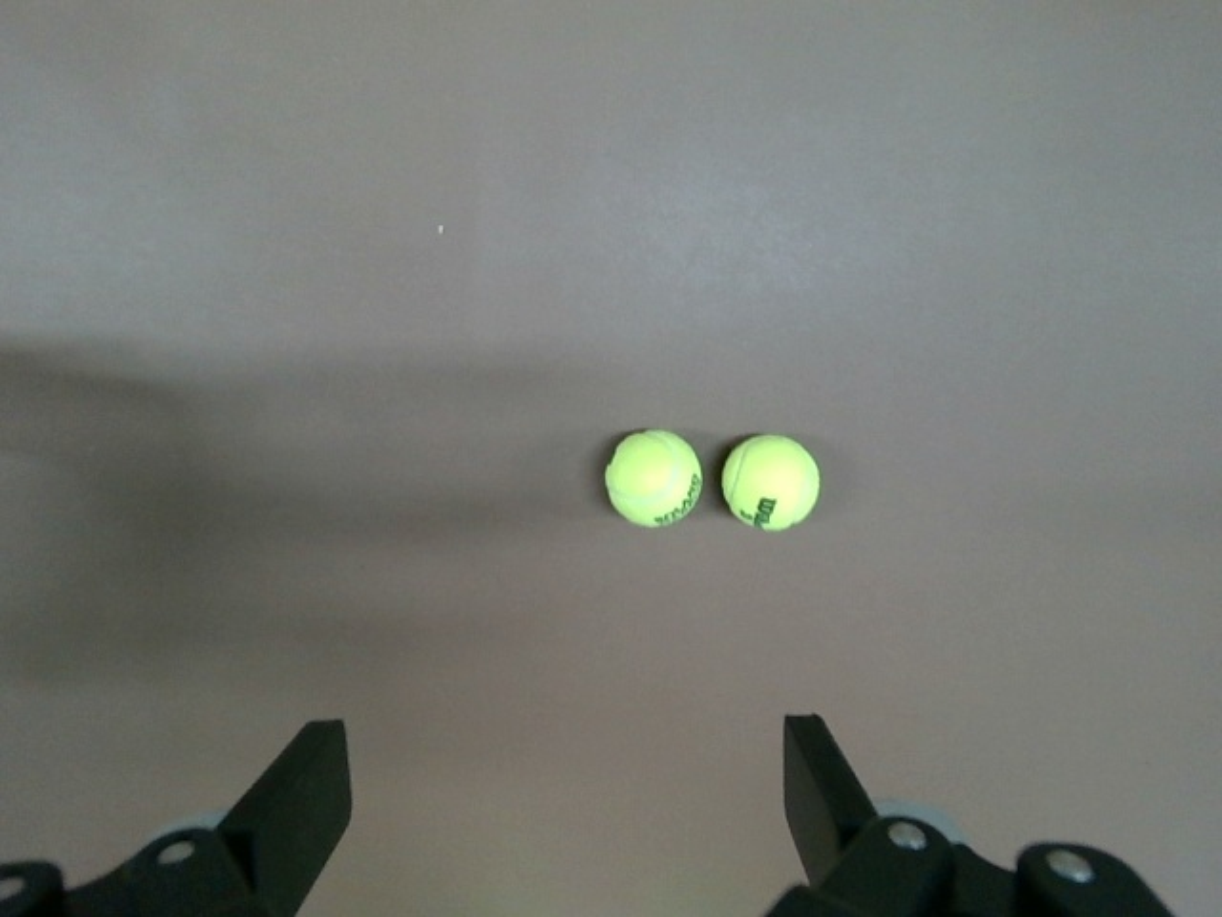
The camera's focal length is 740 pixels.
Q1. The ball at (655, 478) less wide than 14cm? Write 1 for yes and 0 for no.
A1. 1

